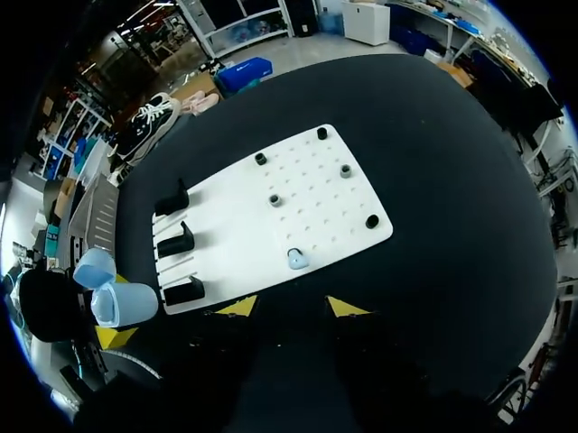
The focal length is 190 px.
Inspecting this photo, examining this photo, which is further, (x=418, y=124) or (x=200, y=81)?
(x=200, y=81)

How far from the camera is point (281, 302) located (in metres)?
0.182

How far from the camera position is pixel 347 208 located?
0.185m

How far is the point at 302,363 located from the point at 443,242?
0.649ft

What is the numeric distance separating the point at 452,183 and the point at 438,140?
0.227 ft

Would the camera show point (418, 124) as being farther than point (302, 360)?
Yes

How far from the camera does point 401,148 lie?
7.71 inches

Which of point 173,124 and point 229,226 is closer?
point 229,226

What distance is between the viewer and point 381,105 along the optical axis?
21.9 centimetres

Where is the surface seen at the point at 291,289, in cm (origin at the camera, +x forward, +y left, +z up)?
(18.3, 0.2, -6.3)

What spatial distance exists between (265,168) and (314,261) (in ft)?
0.401

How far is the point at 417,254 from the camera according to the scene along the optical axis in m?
0.163

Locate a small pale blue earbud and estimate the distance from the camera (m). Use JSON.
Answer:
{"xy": [296, 259], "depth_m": 0.165}

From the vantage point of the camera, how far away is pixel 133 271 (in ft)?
0.793

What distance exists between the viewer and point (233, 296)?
0.616ft

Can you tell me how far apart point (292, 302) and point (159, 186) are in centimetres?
29.3

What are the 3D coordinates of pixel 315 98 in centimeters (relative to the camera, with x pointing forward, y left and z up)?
(24.5, -3.5, 19.8)

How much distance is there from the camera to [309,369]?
0.158m
